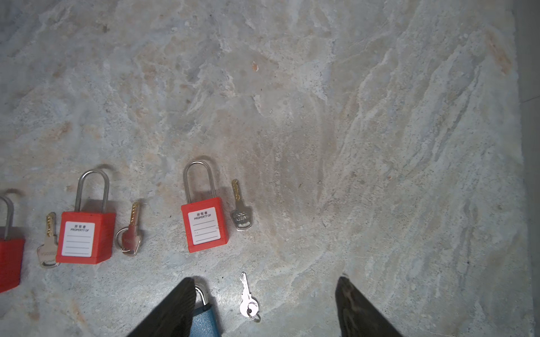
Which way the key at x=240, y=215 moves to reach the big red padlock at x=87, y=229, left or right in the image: left.
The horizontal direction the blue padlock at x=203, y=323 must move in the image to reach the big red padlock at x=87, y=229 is left.
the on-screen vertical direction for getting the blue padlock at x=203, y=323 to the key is up
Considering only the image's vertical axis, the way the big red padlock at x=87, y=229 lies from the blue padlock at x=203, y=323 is up.
